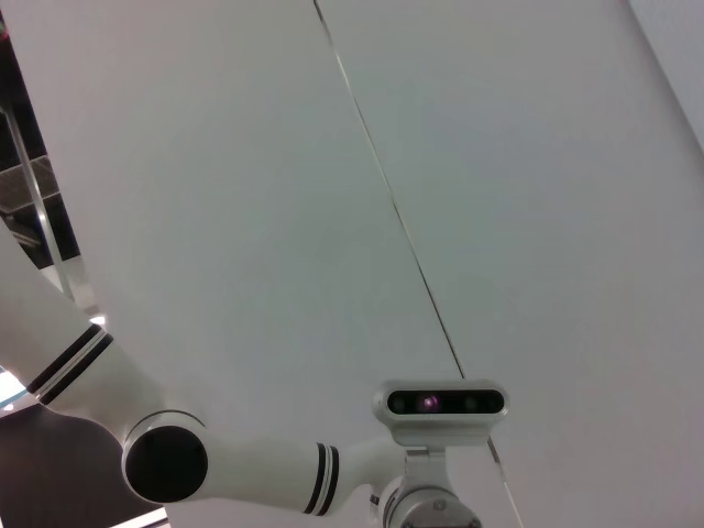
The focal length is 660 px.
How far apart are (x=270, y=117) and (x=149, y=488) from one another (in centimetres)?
54.4

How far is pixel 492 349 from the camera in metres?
0.869

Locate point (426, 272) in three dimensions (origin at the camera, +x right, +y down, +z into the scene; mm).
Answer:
(88, 9, 878)

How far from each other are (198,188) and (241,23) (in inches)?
9.08

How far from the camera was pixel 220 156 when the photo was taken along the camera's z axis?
2.939ft

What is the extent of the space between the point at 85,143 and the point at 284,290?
0.336 metres

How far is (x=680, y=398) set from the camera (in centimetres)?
85.2

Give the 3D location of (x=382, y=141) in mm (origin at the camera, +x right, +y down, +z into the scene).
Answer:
(30, -166, 889)

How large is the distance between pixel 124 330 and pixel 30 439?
1711 mm

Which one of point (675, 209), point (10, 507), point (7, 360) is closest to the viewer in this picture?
point (7, 360)

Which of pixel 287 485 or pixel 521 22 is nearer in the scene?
pixel 287 485

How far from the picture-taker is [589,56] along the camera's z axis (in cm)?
88.6

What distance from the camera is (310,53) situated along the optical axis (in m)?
0.900

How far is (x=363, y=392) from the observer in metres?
0.869

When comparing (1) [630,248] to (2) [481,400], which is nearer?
(2) [481,400]

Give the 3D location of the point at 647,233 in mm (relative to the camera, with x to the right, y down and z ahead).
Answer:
(373, -41, 870)

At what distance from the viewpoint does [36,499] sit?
229.6 cm

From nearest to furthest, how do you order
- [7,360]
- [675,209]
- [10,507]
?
[7,360] < [675,209] < [10,507]

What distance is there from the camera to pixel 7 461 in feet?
7.557

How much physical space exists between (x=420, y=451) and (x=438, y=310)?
38.0cm

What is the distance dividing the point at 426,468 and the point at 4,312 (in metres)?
0.322

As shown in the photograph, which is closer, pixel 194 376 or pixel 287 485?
pixel 287 485

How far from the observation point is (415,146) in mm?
887
